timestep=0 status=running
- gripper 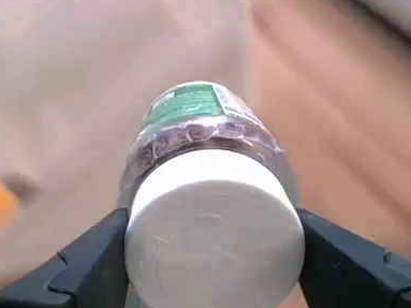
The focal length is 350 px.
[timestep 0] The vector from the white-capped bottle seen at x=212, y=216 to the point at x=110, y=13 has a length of 19.7 inches.
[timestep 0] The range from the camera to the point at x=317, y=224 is 3.7 inches.
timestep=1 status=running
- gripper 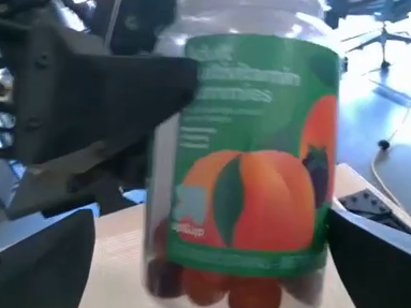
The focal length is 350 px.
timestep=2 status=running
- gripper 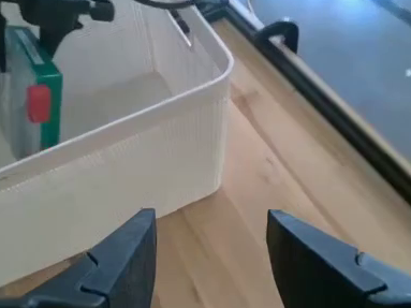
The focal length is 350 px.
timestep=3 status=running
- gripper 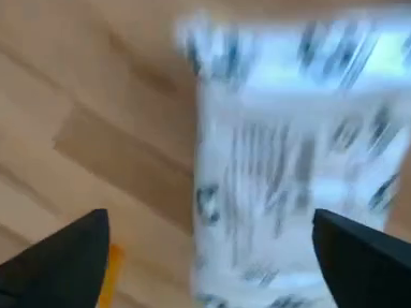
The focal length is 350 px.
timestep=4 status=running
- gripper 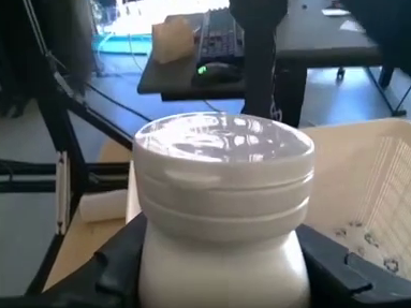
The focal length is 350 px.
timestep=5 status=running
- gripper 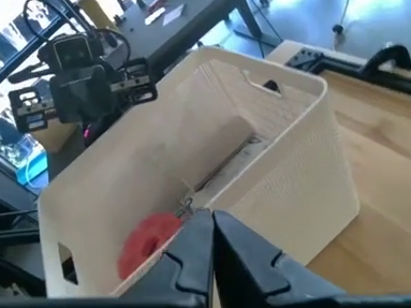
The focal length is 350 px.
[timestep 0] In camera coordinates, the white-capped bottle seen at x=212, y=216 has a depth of 3.5 inches.
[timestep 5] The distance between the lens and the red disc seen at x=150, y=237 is 21.1 inches.
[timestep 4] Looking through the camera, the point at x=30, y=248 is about 65.9 inches away.
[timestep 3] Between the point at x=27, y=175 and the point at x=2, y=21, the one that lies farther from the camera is the point at x=27, y=175.
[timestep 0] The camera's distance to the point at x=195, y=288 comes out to 3.7 inches.
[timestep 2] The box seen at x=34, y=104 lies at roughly 13.3 inches from the camera.
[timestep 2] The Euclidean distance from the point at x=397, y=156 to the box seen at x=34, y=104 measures 17.4 inches.
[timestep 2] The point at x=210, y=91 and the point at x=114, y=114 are 12.0 inches apart.
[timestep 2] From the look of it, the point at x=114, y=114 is 21.8 inches from the camera.
